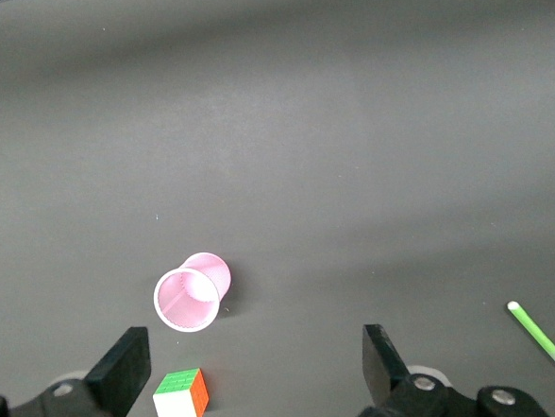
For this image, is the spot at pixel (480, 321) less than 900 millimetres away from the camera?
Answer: Yes
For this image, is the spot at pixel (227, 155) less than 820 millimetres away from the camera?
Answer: Yes
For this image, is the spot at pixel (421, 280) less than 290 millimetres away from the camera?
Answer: No
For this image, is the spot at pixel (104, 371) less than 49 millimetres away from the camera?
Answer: No
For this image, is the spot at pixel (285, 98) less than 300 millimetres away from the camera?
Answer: No
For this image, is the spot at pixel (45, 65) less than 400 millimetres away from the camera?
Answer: No
